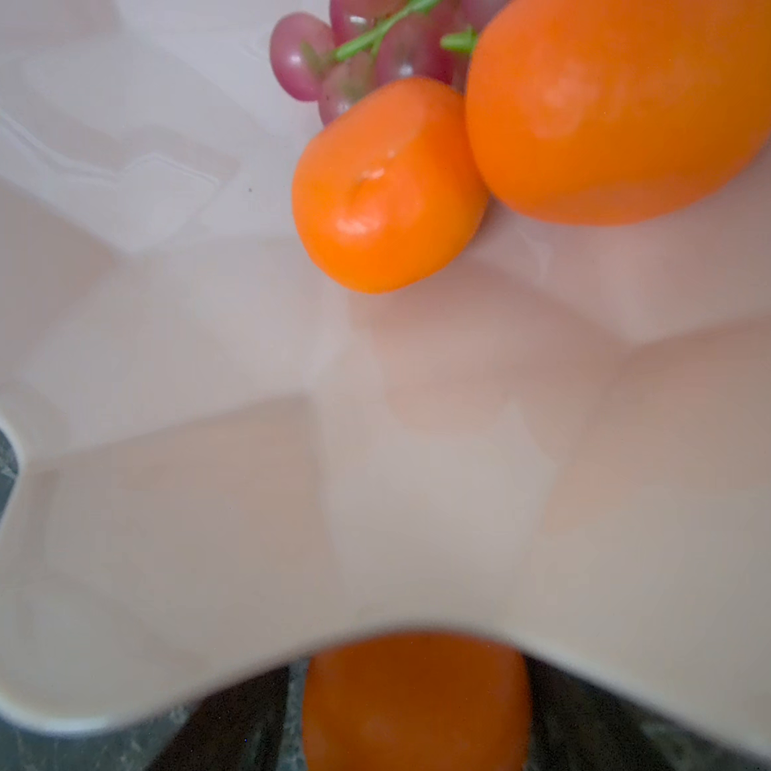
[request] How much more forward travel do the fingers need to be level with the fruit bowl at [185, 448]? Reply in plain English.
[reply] Approximately 9 millimeters.
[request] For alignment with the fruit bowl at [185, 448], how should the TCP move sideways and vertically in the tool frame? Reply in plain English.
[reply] 41 millimeters left and 41 millimeters up, then it's aligned.
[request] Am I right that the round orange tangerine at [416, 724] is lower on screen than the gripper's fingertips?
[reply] Yes.
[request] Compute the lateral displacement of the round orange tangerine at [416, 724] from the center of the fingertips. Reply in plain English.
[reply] About 2 millimeters right, I think.
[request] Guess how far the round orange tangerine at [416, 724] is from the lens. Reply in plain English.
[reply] 74 millimeters.
